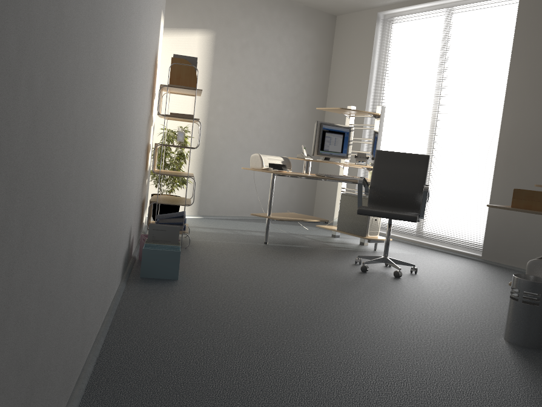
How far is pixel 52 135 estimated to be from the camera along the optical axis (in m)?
1.19

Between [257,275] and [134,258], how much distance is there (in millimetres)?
919

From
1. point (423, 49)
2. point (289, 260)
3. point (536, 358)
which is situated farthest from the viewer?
point (423, 49)

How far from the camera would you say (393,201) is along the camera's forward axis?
480 centimetres

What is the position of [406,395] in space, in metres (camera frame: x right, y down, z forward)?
(0.54, 0.76, 2.12)

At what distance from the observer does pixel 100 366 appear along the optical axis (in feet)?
6.86

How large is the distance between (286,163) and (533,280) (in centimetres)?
300

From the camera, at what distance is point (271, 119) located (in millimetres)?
7328

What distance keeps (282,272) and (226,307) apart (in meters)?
1.14

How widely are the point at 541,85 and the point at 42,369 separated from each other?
5.41 meters

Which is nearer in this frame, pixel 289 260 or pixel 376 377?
pixel 376 377

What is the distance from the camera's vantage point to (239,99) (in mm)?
6988

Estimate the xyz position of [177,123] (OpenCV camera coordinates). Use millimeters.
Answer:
(-1129, -964, 6521)

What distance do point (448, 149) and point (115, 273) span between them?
4551 mm

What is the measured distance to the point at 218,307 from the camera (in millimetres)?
3043

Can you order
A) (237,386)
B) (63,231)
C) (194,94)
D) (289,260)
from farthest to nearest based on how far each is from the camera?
1. (194,94)
2. (289,260)
3. (237,386)
4. (63,231)

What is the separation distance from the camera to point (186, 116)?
15.8 feet

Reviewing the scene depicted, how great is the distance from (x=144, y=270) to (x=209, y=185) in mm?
3436

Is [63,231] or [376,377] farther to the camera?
[376,377]

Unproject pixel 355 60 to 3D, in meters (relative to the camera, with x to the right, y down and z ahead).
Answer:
(1.17, -1.98, 7.43)

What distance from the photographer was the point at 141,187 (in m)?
4.34

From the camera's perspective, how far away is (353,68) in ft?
24.5
